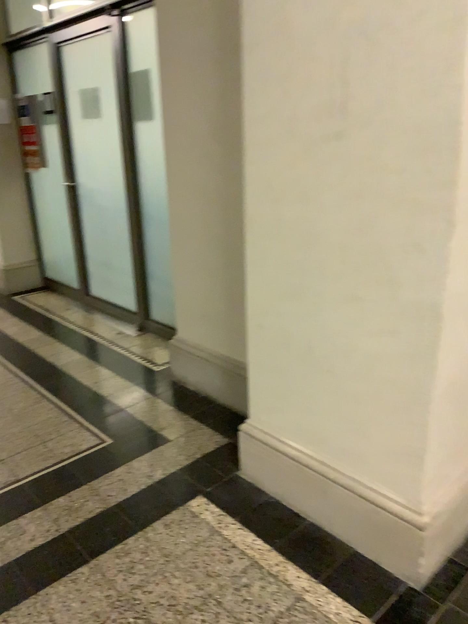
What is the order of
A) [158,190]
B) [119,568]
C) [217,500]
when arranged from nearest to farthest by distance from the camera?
1. [119,568]
2. [217,500]
3. [158,190]

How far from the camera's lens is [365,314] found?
62.6 inches

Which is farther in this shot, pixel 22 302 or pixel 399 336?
pixel 22 302

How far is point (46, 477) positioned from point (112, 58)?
2718mm

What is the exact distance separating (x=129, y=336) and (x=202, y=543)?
2131mm

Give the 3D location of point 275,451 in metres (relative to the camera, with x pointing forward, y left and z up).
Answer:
(2.01, -0.16, -0.57)

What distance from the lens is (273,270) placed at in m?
1.83

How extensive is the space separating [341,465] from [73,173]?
10.9 feet

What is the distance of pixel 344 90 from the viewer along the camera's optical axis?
146 cm

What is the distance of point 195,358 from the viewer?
293cm

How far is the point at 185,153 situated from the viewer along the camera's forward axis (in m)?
2.60

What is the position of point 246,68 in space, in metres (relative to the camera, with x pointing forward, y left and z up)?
(1.69, -0.04, 0.77)

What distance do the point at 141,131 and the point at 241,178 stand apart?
188cm

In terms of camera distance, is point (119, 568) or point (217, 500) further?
point (217, 500)

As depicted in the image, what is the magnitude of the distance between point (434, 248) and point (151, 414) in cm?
182

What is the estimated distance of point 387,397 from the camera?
1.61m

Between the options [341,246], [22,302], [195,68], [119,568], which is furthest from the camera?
[22,302]

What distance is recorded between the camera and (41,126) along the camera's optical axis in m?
4.22

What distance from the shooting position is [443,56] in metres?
1.24

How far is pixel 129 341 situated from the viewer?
369cm

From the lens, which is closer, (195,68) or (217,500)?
(217,500)

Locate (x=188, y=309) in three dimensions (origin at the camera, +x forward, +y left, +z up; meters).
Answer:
(2.90, 0.25, -0.02)

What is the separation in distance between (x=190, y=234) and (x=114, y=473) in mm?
1243
